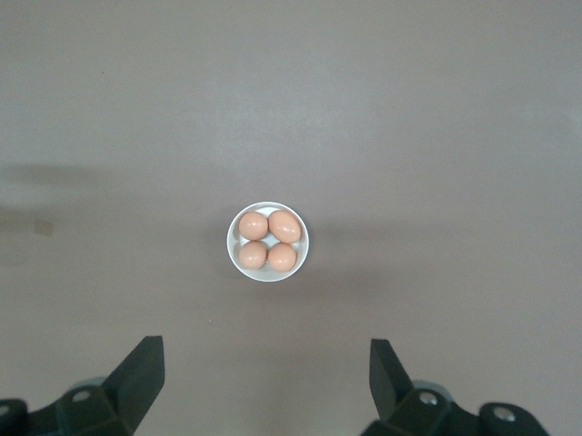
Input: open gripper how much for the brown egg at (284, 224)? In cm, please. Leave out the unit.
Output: 5.5
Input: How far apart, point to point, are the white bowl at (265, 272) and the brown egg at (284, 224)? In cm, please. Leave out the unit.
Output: 7.7
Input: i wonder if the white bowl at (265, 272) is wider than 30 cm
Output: nope
